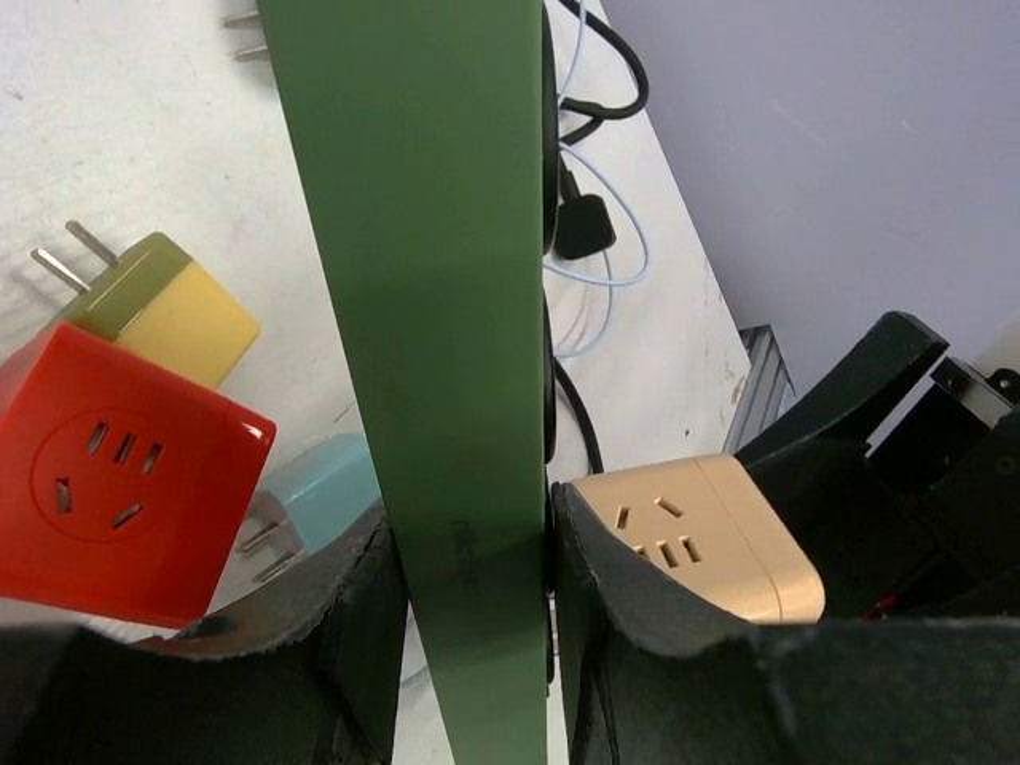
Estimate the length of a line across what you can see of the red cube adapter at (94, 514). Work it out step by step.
Real size ≈ 5.8 cm
Opposite edges: (59, 606), (152, 363)
Apparent size = √((152 − 59)² + (606 − 363)²) = 260 px
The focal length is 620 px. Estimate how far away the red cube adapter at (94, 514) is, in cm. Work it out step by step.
Depth = focal length × real size ÷ apparent size = 620 × 5.8 ÷ 260 = 13.8 cm
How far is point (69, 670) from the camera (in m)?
0.03
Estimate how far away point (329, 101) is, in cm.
6.7
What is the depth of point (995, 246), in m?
0.52
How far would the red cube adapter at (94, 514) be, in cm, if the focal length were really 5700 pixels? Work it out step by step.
Depth = focal length × real size ÷ apparent size = 5700 × 5.8 ÷ 260 = 127.2 cm
